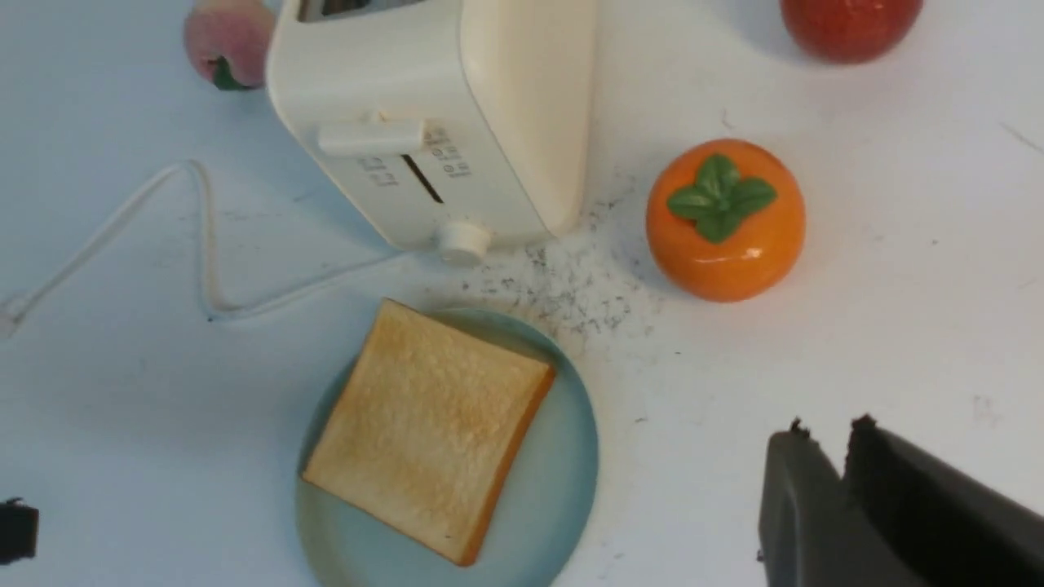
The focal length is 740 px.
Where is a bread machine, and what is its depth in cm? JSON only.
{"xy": [429, 90], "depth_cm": 33.0}
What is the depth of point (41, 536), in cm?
51.3
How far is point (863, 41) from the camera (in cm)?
41.0
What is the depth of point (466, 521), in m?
0.377
